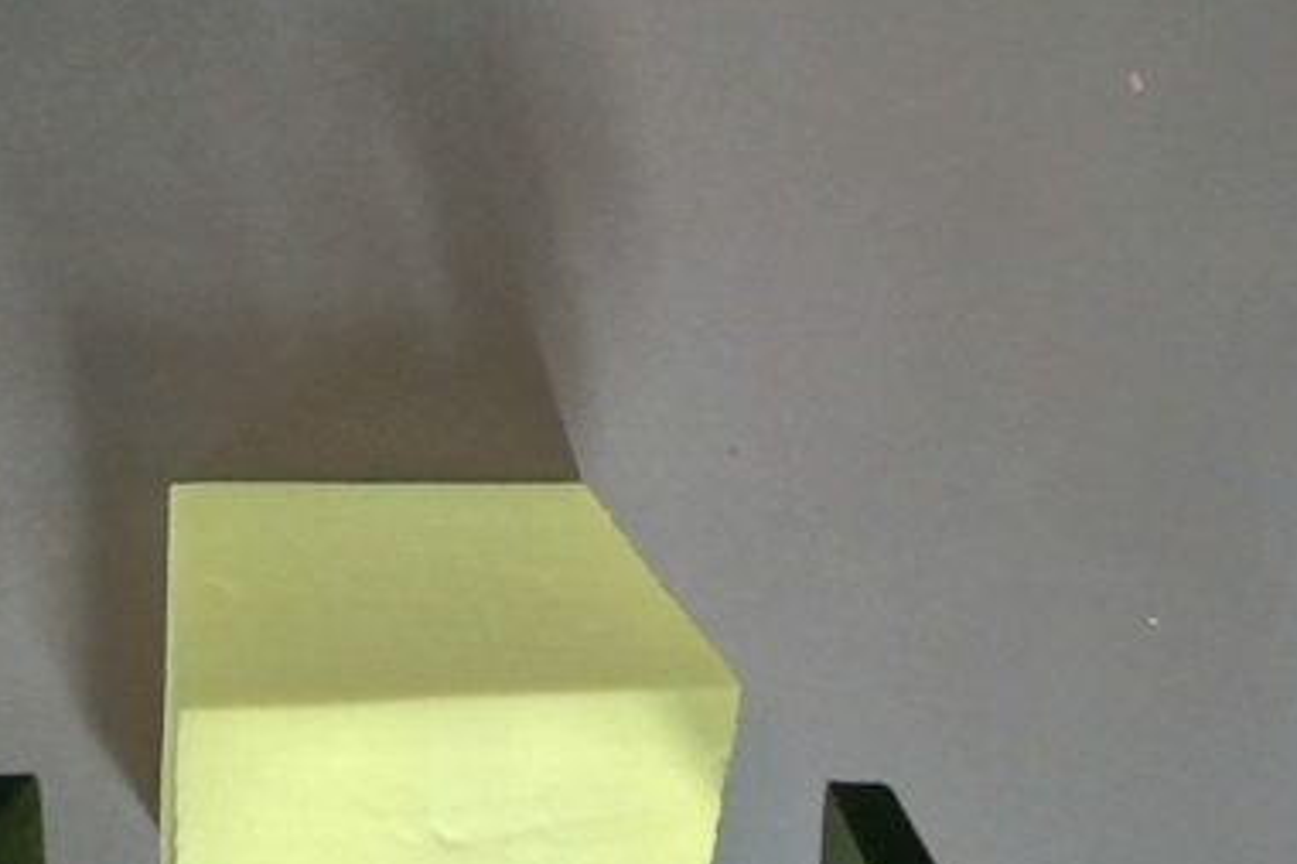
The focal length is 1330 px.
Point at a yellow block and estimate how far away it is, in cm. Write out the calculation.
Position in the image: (448, 718)
Edge pixels: (165, 823), (715, 823)
Size in the image = 715 - 165 = 550 px
Real size ≈ 6.2 cm
Depth = focal length · real size / size in the image = 1330 · 6.2 / 550 = 15.0 cm
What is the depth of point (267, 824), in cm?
13.8
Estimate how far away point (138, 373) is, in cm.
18.2
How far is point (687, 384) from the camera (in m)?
0.204
